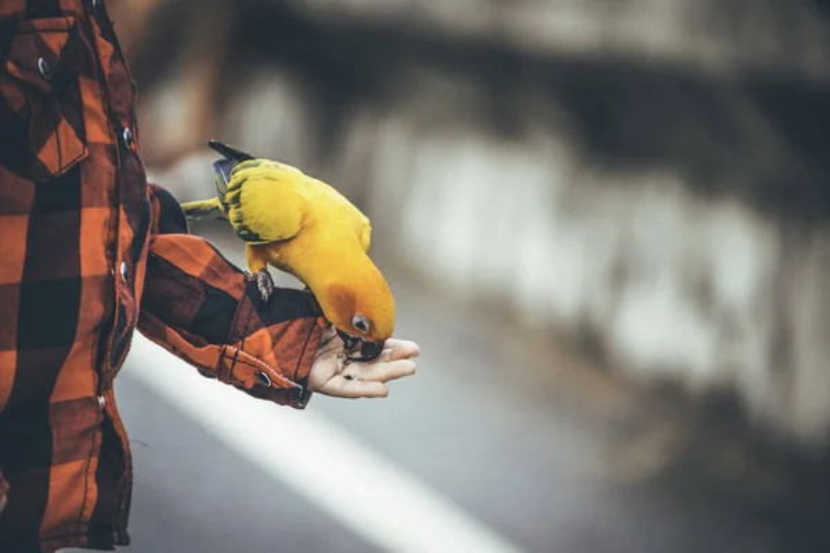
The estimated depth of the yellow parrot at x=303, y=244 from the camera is 1.082 metres.
